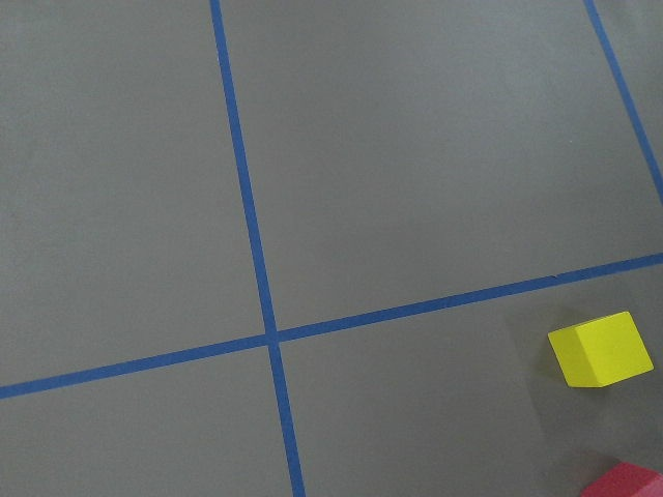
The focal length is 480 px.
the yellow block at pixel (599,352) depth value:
38.8cm
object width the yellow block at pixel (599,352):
6.7cm
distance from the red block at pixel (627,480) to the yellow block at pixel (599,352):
10.8cm
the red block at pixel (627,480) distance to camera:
38.8cm
